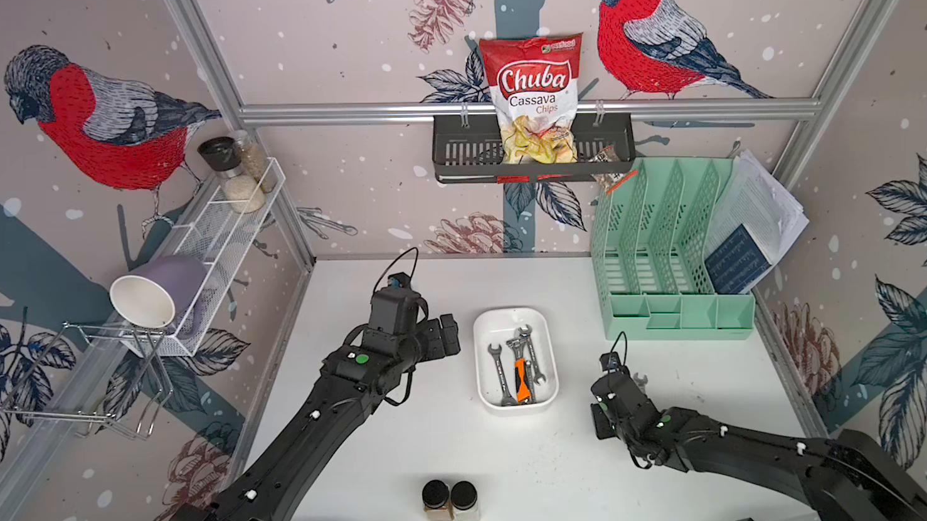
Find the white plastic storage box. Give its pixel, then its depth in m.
(494, 325), 1.062 m
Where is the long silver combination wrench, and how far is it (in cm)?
(508, 399), 96.0 cm
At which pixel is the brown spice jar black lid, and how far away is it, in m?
(436, 493), 0.750 m
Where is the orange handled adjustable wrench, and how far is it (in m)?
(522, 377), 0.979 m
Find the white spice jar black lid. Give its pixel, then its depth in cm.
(465, 508), 74.0 cm
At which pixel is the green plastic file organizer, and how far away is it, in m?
(653, 283), 1.169 m
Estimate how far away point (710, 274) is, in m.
1.082
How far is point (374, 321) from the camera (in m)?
0.612
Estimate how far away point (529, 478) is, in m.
0.863
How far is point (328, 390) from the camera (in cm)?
52.9
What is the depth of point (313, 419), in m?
0.495
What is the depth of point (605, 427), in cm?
81.1
